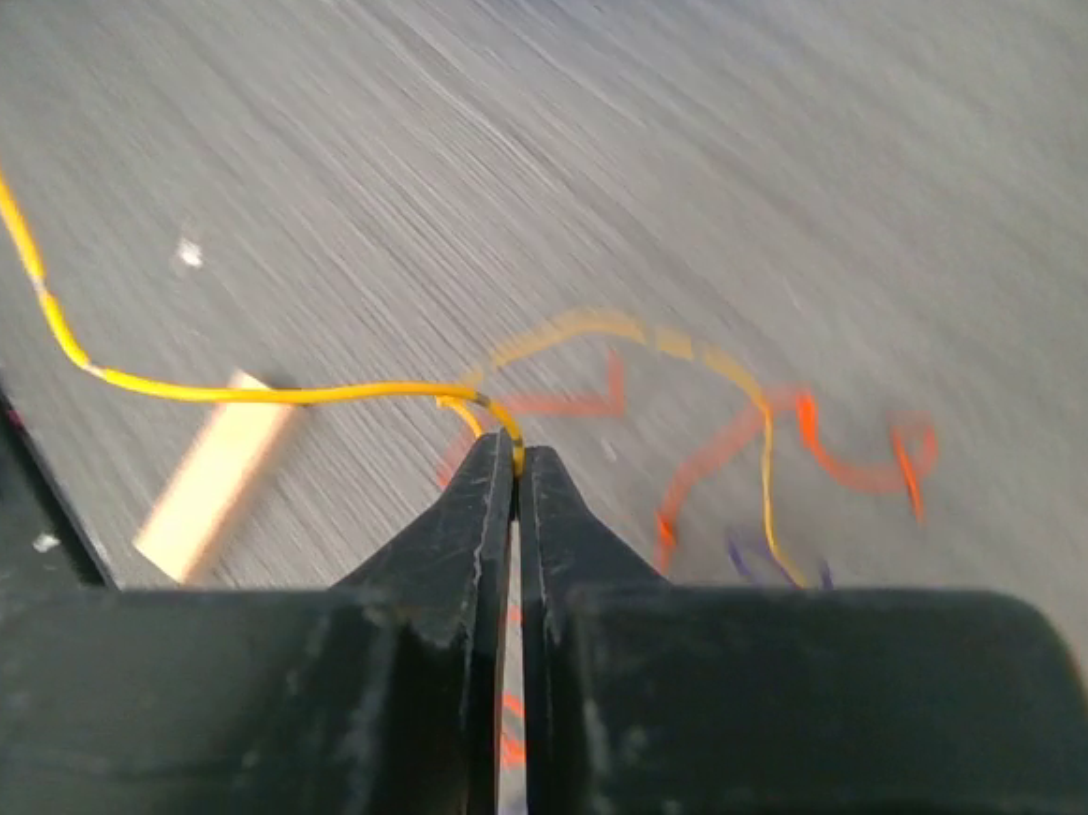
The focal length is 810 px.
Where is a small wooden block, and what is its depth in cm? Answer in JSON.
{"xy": [180, 533], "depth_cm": 28.9}
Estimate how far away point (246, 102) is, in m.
0.351
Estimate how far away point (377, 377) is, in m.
0.299
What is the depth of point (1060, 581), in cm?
22.3
